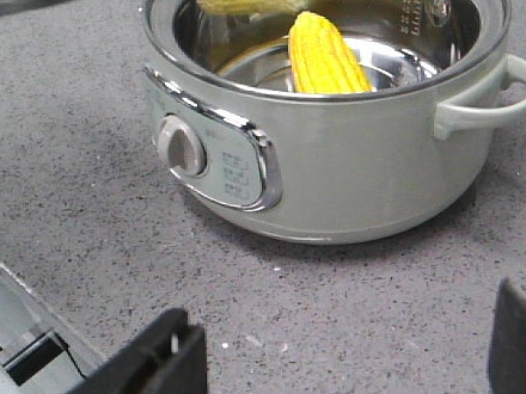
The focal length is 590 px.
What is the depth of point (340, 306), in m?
0.373
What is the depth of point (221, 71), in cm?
46.6
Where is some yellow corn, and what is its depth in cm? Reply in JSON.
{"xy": [325, 67], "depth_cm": 40.3}
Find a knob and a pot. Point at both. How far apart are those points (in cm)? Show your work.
Knob: pixel (178, 145), depth ~ 35.1 cm
Pot: pixel (306, 168), depth ~ 33.2 cm
Offset across the image ~ 7.8 cm
Depth offset = 35.1 - 33.2 = 1.9 cm
Total distance = sqrt(offset across the image**2 + depth offset**2) = sqrt(7.8**2 + 1.9**2) = 8.0 cm
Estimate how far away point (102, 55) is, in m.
0.589
